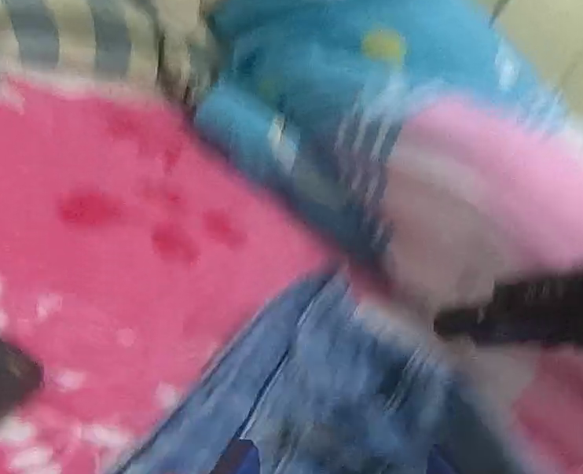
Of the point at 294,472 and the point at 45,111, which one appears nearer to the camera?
the point at 294,472

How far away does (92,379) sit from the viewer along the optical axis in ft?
0.82

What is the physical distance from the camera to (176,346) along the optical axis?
1.031 feet

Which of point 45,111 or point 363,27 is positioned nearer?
point 45,111

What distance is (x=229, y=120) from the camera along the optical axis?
674 mm

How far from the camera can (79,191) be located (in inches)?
16.04

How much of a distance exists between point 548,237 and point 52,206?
39.7 centimetres

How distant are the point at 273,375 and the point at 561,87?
6.789 feet

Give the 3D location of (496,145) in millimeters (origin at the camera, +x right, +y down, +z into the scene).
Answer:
(192, -91, 532)

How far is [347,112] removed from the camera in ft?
2.05

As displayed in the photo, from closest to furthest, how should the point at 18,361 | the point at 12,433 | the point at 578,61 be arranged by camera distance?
the point at 12,433 < the point at 18,361 < the point at 578,61

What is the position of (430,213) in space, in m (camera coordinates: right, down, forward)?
(0.131, -0.024, 0.545)

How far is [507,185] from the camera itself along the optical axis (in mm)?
506

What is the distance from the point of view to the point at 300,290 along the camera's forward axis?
418mm

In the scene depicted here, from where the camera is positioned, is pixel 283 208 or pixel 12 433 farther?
pixel 283 208

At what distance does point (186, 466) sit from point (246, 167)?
1.540 feet

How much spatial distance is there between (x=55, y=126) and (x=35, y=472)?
0.37m

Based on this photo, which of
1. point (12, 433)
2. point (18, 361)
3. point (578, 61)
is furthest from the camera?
point (578, 61)

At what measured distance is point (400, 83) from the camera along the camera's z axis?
62.9cm

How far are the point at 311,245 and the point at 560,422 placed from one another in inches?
12.15

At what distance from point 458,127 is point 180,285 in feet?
1.06

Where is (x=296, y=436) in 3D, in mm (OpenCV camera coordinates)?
(2, 98, 277)

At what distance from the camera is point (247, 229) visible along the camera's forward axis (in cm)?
54.8
